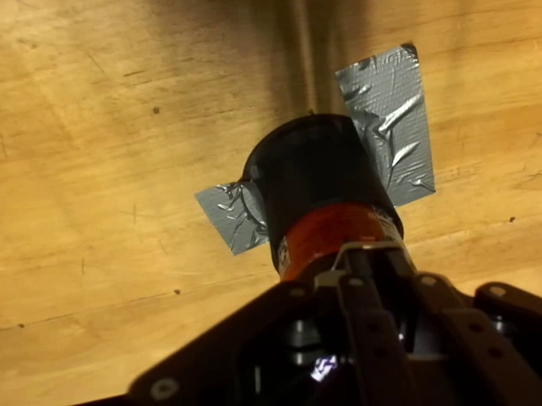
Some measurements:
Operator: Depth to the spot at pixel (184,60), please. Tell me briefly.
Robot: The spot at pixel (184,60) is at a depth of 23.0 centimeters.
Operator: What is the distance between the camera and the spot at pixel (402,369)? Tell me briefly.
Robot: Relative to the camera, the spot at pixel (402,369) sits at a depth of 8.1 centimeters.
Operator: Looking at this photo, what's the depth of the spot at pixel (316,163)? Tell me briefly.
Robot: In this image, the depth of the spot at pixel (316,163) is roughly 23.8 centimeters.
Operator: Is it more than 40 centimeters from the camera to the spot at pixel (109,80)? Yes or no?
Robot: No
